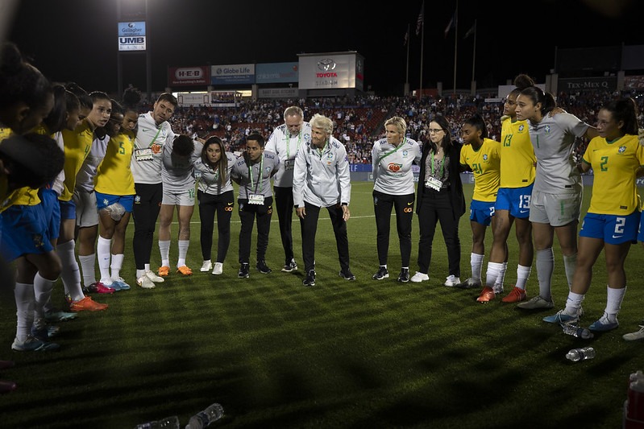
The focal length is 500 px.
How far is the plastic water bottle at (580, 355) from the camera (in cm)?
379.1
